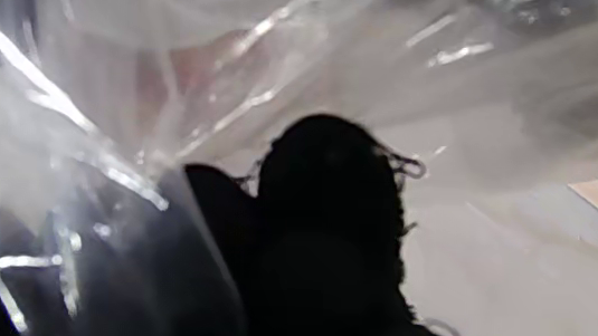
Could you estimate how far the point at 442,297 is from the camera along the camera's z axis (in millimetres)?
475

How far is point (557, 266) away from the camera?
485mm

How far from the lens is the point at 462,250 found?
1.588 feet

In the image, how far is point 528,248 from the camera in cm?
48.8
